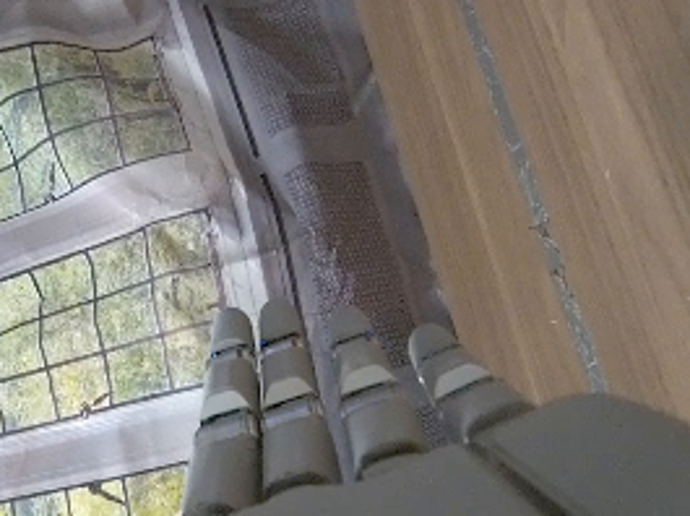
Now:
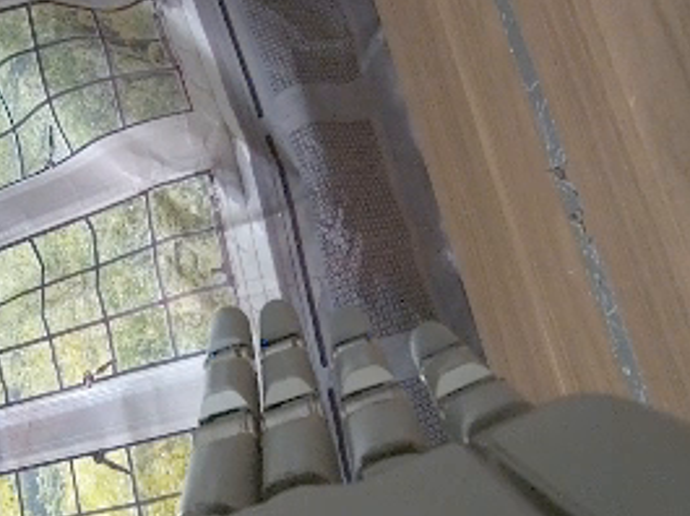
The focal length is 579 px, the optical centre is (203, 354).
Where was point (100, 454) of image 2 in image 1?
[95, 485]
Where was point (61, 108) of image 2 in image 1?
[62, 145]
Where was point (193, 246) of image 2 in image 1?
[190, 282]
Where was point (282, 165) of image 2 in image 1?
[277, 204]
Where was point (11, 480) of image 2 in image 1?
[7, 509]
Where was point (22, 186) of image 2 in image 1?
[21, 219]
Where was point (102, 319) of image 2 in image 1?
[100, 351]
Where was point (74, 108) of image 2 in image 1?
[75, 145]
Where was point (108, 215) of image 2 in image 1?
[107, 249]
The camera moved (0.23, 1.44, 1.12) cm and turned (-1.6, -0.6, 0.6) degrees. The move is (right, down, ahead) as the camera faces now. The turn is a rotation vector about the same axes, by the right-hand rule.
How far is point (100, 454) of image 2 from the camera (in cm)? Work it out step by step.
Same point in image 1: (95, 485)
Lens distortion: small, but non-square pixels can throw off triangulation
Depth ≈ 59.8 cm
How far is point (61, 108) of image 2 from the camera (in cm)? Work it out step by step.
Same point in image 1: (62, 145)
Lens distortion: small, but non-square pixels can throw off triangulation
Depth ≈ 60.0 cm
